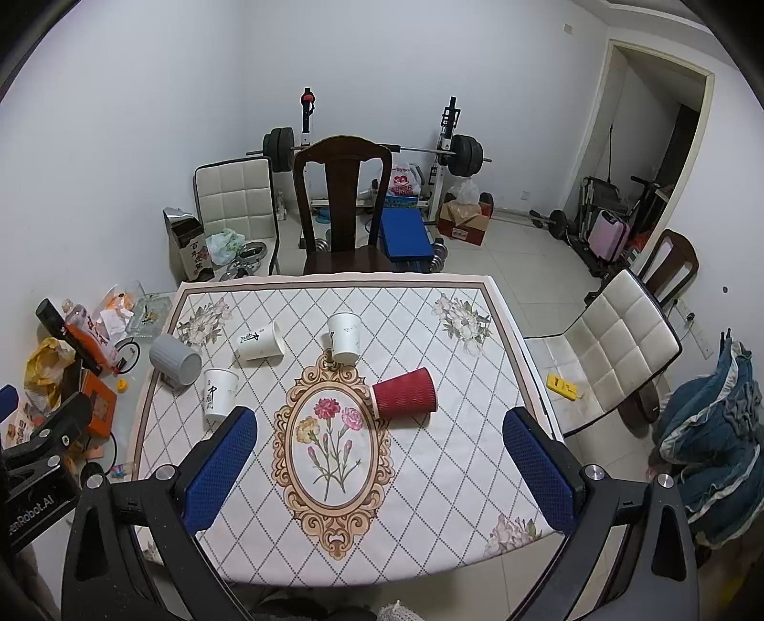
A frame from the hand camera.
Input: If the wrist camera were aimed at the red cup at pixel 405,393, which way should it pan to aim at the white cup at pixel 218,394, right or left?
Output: left
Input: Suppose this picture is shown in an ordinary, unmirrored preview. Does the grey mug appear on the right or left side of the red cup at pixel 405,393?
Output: left
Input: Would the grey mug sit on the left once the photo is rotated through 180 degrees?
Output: no
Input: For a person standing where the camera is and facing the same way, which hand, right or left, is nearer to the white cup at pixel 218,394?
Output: left
